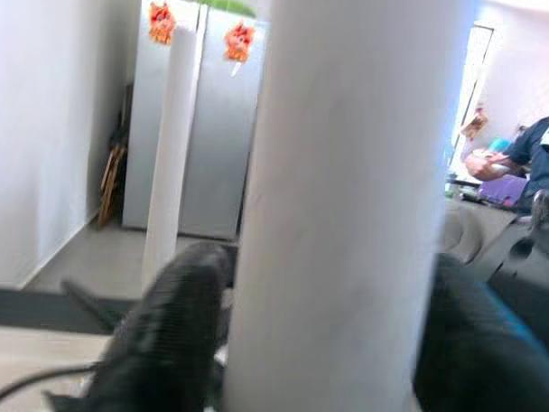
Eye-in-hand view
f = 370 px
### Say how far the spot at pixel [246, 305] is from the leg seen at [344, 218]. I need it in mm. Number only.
24

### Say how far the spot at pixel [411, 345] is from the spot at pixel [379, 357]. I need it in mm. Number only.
8

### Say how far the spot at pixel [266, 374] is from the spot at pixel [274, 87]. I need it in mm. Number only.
49

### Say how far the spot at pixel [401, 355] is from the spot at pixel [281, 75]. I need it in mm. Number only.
52

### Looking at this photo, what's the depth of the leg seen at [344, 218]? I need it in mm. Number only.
58

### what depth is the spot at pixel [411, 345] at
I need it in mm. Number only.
65

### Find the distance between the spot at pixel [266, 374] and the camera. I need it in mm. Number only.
64

